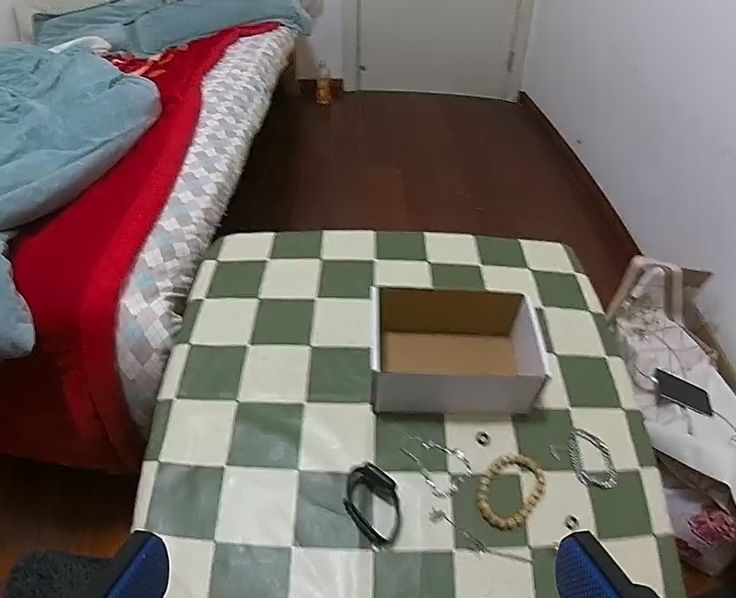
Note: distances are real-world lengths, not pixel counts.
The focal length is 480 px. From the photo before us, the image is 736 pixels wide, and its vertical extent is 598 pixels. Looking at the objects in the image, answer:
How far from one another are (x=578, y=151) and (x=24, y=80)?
2.008 meters

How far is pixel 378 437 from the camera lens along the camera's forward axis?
0.476 meters

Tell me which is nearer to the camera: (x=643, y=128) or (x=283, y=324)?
(x=283, y=324)

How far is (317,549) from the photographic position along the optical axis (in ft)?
1.270

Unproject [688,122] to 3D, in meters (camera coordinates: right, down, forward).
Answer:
(0.898, -0.557, 1.064)

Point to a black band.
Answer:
(372,510)

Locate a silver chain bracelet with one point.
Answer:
(592, 459)

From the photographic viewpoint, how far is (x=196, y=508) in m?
0.410

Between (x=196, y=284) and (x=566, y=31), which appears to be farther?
(x=566, y=31)

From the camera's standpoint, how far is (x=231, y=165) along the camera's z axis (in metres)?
0.947

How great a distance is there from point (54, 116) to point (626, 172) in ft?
5.463

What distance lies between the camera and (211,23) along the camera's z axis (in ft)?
5.487

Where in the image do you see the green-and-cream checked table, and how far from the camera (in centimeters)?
(277, 590), 35.7 centimeters

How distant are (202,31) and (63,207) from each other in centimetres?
134.8

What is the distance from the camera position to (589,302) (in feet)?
2.096

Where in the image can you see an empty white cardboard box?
(459,351)

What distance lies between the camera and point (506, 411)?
1.632 ft

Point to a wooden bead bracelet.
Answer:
(510, 479)

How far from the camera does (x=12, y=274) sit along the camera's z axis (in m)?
0.575

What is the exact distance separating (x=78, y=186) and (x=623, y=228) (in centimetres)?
158.3

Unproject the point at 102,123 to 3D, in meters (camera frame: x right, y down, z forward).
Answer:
(-0.519, -0.379, 0.799)

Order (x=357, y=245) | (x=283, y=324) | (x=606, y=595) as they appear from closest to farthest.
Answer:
(x=606, y=595)
(x=283, y=324)
(x=357, y=245)
